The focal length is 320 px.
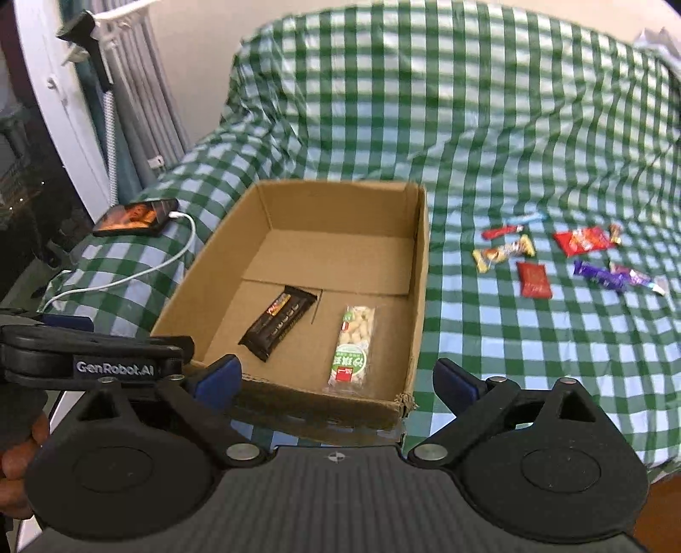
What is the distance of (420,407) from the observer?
354 millimetres

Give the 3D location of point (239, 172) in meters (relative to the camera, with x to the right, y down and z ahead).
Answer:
(-0.193, -0.219, 0.580)

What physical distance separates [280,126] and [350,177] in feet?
0.704

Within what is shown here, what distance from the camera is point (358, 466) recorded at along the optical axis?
0.175ft

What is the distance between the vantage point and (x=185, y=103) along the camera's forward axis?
2.972 ft

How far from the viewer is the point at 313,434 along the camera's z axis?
33.6 cm

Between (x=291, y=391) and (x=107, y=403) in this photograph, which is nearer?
(x=107, y=403)

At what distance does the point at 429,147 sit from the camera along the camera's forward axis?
0.640 m

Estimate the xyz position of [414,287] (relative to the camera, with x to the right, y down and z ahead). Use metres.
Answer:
(0.106, 0.005, 0.435)

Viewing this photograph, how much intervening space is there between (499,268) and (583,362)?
0.216 meters

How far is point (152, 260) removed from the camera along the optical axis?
0.391m

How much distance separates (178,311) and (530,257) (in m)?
0.562

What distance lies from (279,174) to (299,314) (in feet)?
1.319

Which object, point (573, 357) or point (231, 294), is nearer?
point (573, 357)

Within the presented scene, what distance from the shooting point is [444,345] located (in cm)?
40.7

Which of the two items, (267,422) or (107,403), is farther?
(267,422)

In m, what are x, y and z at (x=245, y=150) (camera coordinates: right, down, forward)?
(-0.195, -0.284, 0.615)

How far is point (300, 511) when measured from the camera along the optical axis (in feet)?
0.136

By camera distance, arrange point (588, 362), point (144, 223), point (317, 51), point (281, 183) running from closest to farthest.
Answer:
point (588, 362) < point (144, 223) < point (281, 183) < point (317, 51)

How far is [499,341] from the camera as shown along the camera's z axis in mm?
394

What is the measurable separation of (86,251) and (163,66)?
33.71 inches

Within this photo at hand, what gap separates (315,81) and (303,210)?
0.359m

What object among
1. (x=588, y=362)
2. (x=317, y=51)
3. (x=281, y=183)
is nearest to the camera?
(x=588, y=362)
